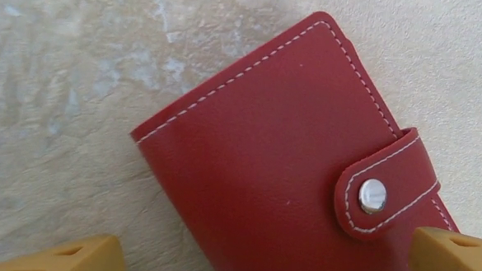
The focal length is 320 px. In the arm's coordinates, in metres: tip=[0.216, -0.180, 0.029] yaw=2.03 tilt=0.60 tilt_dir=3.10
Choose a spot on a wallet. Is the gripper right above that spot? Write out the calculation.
Wallet: at (271, 180)
Where the gripper would land: (262, 245)
Offset right in the image ≈ -0.001 m
Offset up in the image ≈ 0.019 m
Image right, in the arm's axes = (cos(yaw), sin(yaw)) = (cos(2.03), sin(2.03)) = (-0.443, 0.896)
Image up, in the arm's axes = (-sin(yaw), cos(yaw)) = (-0.896, -0.443)
Move = offset right × image right + offset up × image up = -0.001 × (-0.443, 0.896) + 0.019 × (-0.896, -0.443) = (-0.017, -0.009) m
Target = tip + move = (0.216, -0.180) + (-0.017, -0.009) = (0.199, -0.189) m
Distance to move = √((-0.017)² + (-0.009)²) = 0.019 m
Lined up (within 0.02 m)? 0.019 < 0.02, so yes
